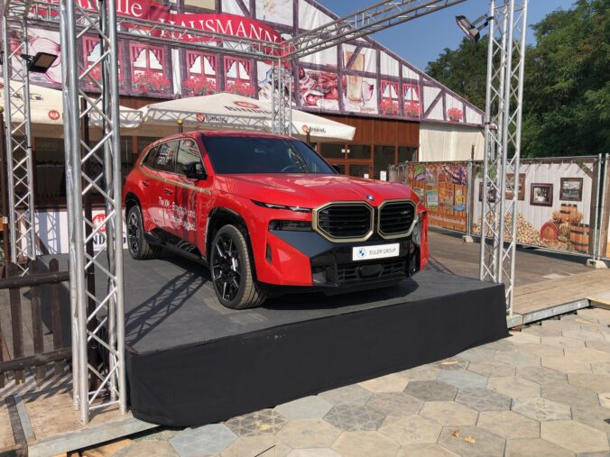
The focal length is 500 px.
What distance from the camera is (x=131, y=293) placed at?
5.10m

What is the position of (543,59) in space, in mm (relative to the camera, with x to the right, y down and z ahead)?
(13025, -9258, 27328)

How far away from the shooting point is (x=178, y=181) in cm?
561

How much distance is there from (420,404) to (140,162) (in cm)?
492

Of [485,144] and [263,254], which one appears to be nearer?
[263,254]

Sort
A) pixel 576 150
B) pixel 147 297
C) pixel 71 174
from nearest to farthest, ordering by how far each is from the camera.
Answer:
pixel 71 174 < pixel 147 297 < pixel 576 150

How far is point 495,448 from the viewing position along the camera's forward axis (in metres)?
3.33

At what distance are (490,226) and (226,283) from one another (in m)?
3.75

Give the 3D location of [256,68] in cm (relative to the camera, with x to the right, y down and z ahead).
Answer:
(-164, -545, 1700)

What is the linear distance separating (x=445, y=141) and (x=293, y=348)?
67.7 ft

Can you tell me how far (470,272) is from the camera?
28.9 ft

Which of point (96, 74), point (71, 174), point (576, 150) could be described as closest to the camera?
point (71, 174)

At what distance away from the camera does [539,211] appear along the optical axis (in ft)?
35.2

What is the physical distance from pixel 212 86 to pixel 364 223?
43.0 ft

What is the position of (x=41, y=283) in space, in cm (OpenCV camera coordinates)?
(-201, 42, 382)

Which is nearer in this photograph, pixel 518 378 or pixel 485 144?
pixel 518 378

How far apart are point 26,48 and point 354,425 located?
8158mm

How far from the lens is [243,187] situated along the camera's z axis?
14.6 feet

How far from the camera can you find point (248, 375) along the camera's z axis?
148 inches

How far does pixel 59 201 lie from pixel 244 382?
29.1ft

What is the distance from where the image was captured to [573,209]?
9.96m

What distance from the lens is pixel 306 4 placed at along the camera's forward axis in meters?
17.8
